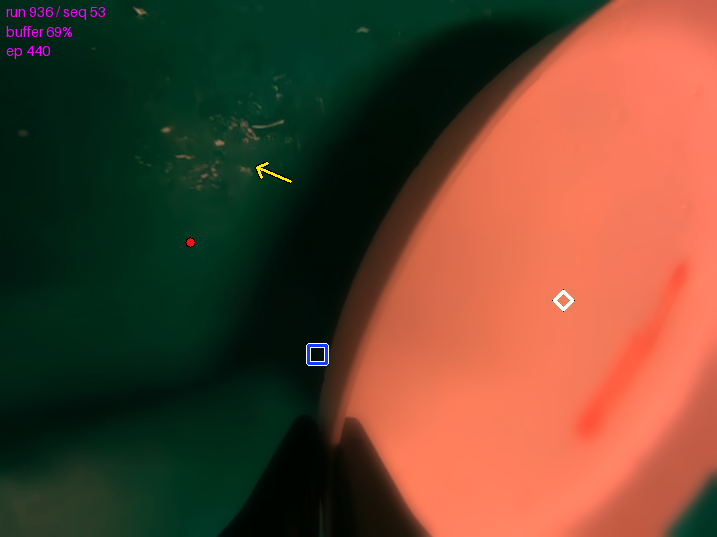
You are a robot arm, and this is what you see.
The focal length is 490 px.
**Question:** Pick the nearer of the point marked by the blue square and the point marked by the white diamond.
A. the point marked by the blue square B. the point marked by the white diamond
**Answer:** A. the point marked by the blue square

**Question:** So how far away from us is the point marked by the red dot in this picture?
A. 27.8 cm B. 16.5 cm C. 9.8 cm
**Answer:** C. 9.8 cm

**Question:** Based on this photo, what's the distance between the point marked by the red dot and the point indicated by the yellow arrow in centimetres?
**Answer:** 2.1 cm

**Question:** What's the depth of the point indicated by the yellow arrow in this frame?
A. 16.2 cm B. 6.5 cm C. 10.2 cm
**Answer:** C. 10.2 cm

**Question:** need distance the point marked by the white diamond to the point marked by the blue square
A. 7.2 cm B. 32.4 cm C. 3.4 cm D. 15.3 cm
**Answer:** A. 7.2 cm

